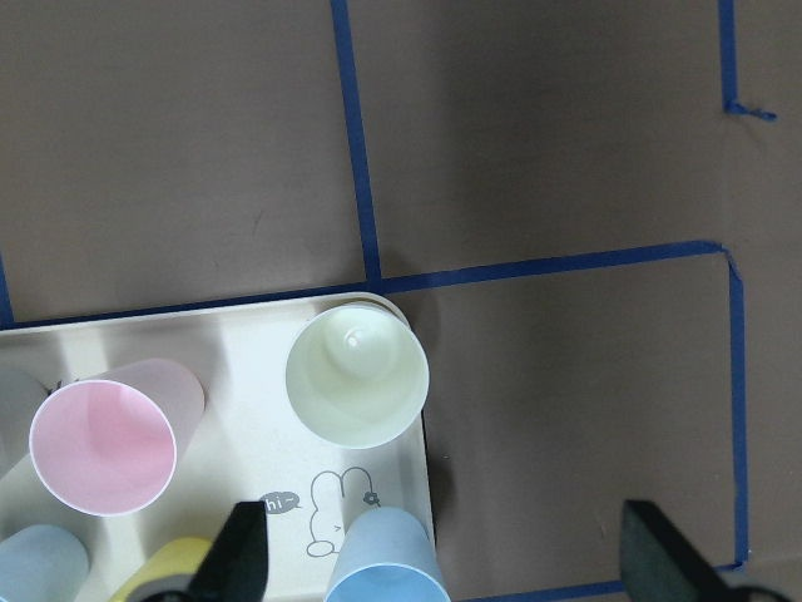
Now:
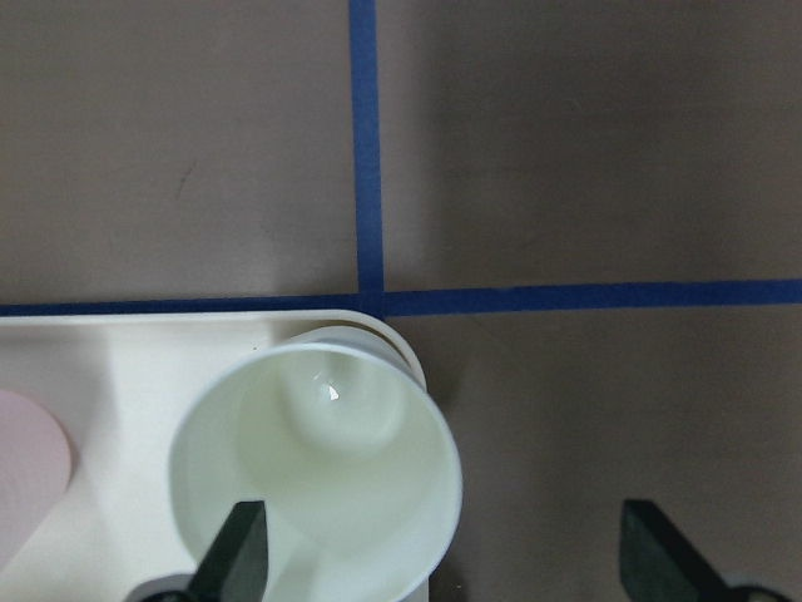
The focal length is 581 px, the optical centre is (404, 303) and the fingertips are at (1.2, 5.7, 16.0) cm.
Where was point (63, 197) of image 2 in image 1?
[184, 239]
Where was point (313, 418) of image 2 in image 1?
[348, 358]
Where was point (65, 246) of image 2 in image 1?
[188, 268]
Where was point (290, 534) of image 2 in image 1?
[344, 417]
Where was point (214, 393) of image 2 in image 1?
[296, 345]
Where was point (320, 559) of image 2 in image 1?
[360, 425]
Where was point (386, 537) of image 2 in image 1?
[395, 412]
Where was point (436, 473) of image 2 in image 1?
[417, 379]
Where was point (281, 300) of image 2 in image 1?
[321, 289]
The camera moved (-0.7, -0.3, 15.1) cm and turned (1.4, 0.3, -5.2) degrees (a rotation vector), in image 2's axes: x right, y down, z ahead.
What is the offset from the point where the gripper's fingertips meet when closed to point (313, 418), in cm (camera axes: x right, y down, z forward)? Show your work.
In image 1: (348, 358)
Lens distortion: small
Corrected for the turn = (348, 358) rotated by (-1.4, -0.3, 5.2) degrees = (339, 367)
Shift in y = 367 − 418 = -51 px
Pixels from centre = 367 − 303 = 64 px
Depth = (focal length × move down − pixels from centre × move ahead) ÷ shift = (581 × (-0.3) − 64 × 15.1) ÷ (-51) = (-174.3 − 966.4) ÷ (-51) = -1140.7 ÷ (-51) = 22.4 cm
Right of the camera = (x − centre x) × depth ÷ focal length = (313 − 404) × 22.4 ÷ 581 = -3.5 cm
Down from the camera = (y − centre y) × depth ÷ focal length = (418 − 303) × 22.4 ÷ 581 = 4.4 cm
Offset = (right, down, depth) − fingertips = (-3.5, 4.4, 22.4) − (1.2, 5.7, 16.0) = (-4.7, -1.3, 6.4) cm
Is that point where the fingertips would close? no
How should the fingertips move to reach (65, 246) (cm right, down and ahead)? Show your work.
In image 1: (188, 268)
Lens distortion: small
Corrected for the turn = (188, 268) rotated by (-1.4, -0.3, 5.2) degrees = (188, 263)
Shift in x = 188 − 65 = 123 px
Pixels from centre = 188 − 404 = -216 px
Depth = (focal length × move right − pixels from centre × move ahead) ÷ shift = (581 × (-0.7) − (-216) × 15.1) ÷ 123 = (-406.7 − (-3261.6)) ÷ 123 = 2854.9 ÷ 123 = 23.2 cm
Right of the camera = (x − centre x) × depth ÷ focal length = (65 − 404) × 23.2 ÷ 581 = -13.5 cm
Down from the camera = (y − centre y) × depth ÷ focal length = (246 − 303) × 23.2 ÷ 581 = -2.3 cm
Offset = (right, down, depth) − fingertips = (-13.5, -2.3, 23.2) − (1.2, 5.7, 16.0) = (-14.7, -8.0, 7.2) cm
Is that point where the fingertips would close? no
